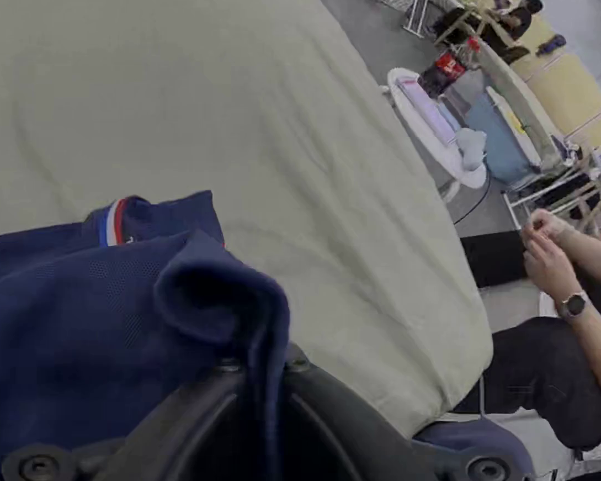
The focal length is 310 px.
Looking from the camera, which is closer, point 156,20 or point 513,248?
point 156,20

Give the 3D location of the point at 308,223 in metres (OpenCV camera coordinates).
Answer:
(0.007, -0.014, 0.261)

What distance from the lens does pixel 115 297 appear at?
0.390ft

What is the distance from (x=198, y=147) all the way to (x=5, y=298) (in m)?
0.176

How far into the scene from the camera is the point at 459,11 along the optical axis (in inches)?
99.47

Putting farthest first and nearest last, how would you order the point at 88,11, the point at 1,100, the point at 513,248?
1. the point at 513,248
2. the point at 88,11
3. the point at 1,100

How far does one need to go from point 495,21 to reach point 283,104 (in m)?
3.437

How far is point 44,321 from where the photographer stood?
107mm

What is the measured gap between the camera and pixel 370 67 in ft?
5.301

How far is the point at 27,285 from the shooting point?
10.5 centimetres

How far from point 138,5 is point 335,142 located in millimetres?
278

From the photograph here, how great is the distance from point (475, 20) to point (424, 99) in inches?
126.52

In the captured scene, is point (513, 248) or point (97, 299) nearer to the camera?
point (97, 299)

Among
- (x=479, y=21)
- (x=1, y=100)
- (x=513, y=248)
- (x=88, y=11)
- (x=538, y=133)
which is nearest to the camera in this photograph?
(x=1, y=100)

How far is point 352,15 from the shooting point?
6.263 feet

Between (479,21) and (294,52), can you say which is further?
(479,21)

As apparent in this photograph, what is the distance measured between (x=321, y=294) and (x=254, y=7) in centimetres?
40.6

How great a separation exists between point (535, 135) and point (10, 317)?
2.680m

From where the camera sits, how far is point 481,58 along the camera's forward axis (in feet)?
6.834

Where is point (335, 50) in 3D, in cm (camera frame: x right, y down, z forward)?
(6.1, -29.4, 42.9)

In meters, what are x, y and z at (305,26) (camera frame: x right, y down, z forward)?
(0.015, -0.331, 0.414)

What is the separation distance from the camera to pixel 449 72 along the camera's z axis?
1.737ft

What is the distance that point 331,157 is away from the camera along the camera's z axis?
311 mm
